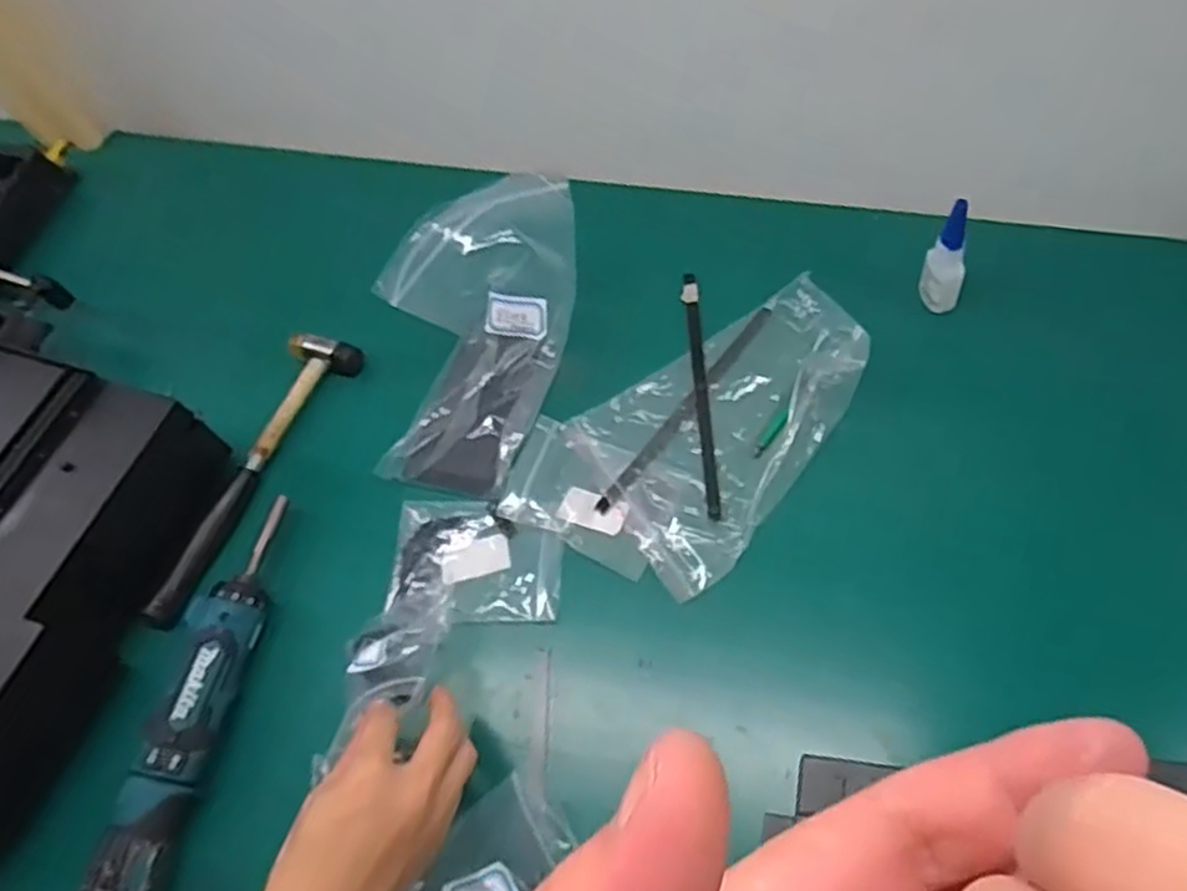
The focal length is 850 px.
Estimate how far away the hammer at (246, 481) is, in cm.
66.9
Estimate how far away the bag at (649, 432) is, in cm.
65.1
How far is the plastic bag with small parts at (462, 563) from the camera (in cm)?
62.0
